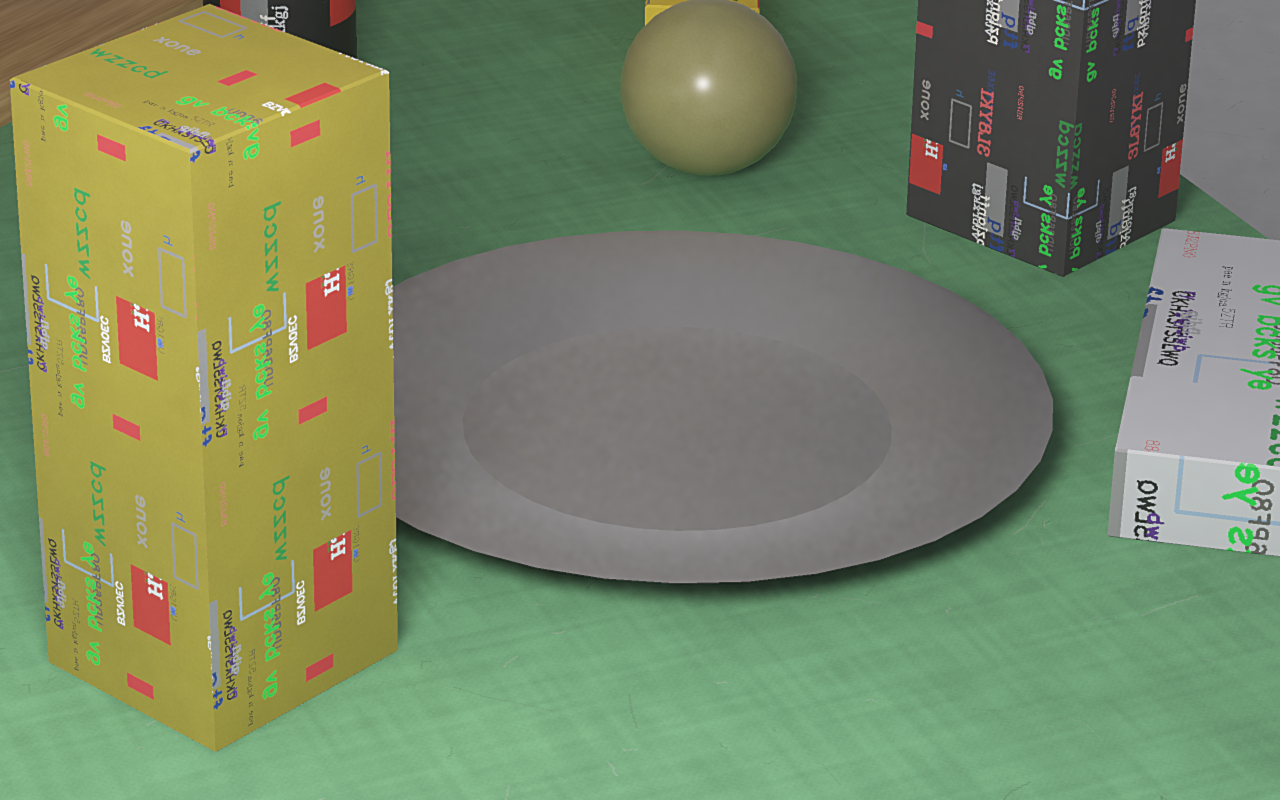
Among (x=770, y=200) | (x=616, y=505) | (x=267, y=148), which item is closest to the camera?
(x=267, y=148)

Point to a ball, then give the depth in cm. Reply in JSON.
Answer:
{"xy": [708, 87], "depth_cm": 137.4}

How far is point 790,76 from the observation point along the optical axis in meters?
1.394

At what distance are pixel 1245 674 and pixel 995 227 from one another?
292 millimetres

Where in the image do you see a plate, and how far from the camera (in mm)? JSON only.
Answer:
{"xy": [701, 407], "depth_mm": 1244}

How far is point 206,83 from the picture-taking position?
1.014 m

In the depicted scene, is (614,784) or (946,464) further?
(946,464)

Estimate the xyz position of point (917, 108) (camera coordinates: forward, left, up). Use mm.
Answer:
(1366, -101, 106)

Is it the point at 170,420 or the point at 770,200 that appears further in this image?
the point at 770,200

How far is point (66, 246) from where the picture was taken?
3.362 ft

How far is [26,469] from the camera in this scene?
1.207 meters

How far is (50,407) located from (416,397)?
0.661 feet

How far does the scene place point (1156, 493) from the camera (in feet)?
3.835

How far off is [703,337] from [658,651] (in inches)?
7.85

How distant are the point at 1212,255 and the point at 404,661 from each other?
0.347 metres

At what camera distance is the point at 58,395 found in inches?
41.41

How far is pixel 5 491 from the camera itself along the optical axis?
1.194 m

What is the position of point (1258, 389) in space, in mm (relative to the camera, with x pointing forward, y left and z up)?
(1202, -199, 3)

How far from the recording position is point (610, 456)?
3.979 feet
